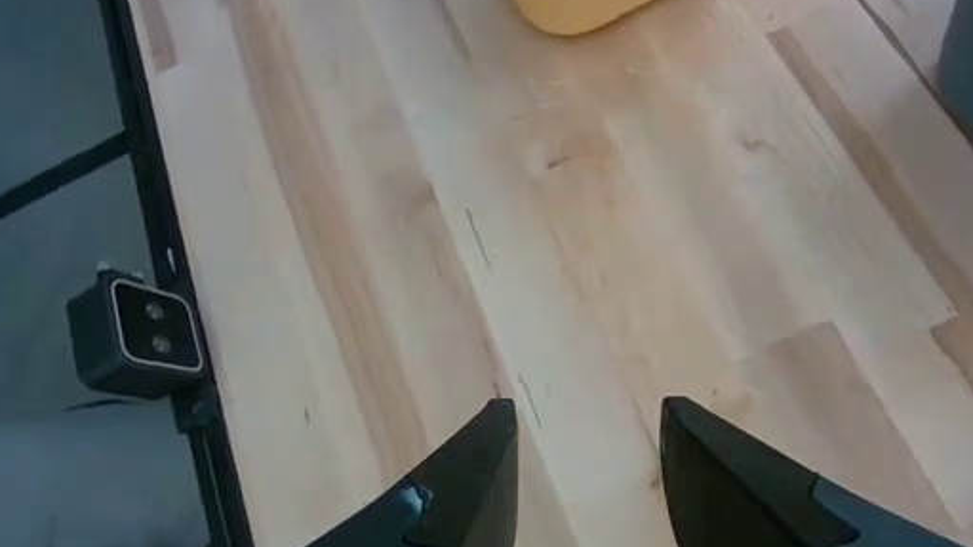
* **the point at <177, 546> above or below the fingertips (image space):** Below.
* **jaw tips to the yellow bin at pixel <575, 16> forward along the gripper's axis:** 233 millimetres.
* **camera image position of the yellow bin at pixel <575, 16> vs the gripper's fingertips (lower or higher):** Higher.
